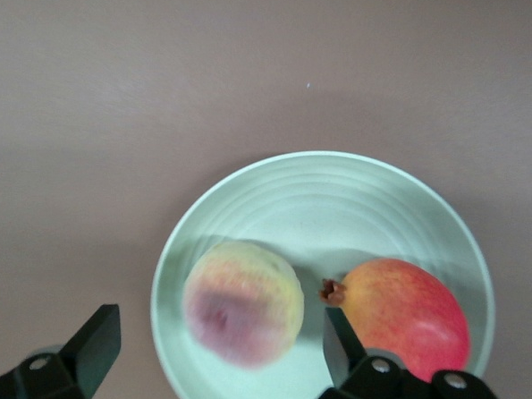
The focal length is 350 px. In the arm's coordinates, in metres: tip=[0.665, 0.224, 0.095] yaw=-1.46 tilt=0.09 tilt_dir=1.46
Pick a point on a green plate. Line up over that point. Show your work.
Green plate: pixel (332, 211)
Where the gripper would land: (233, 288)
Offset right in the image ≈ 0.063 m
Offset up in the image ≈ 0.035 m
Image right, in the arm's axes = (cos(yaw), sin(yaw)) = (cos(-1.46), sin(-1.46)) = (0.111, -0.994)
Image up, in the arm's axes = (-sin(yaw), cos(yaw)) = (0.994, 0.111)
Move = offset right × image right + offset up × image up = 0.063 × (0.111, -0.994) + 0.035 × (0.994, 0.111) = (0.042, -0.059) m
New position = tip + move = (0.665, 0.224) + (0.042, -0.059) = (0.707, 0.165) m
Length of the move = √(0.042² + (-0.059)²) = 0.072 m
Lined up to begin with (within 0.02 m)? 0.072 ≥ 0.02, so no
